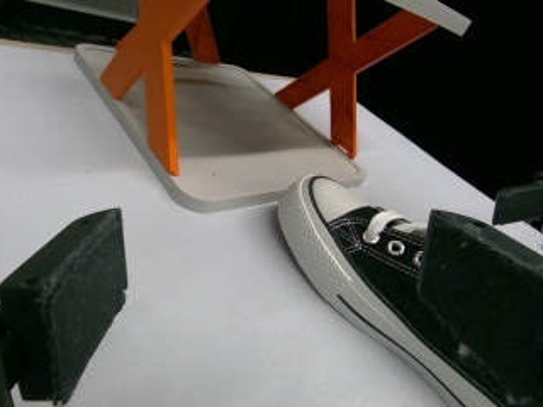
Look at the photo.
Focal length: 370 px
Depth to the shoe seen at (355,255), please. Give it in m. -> Around 0.24 m.
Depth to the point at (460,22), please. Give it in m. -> Around 0.31 m.
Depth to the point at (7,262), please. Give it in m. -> Around 0.17 m.
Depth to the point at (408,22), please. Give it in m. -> Around 0.37 m.
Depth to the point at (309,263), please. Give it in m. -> Around 0.24 m.
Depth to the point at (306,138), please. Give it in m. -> Around 0.42 m.
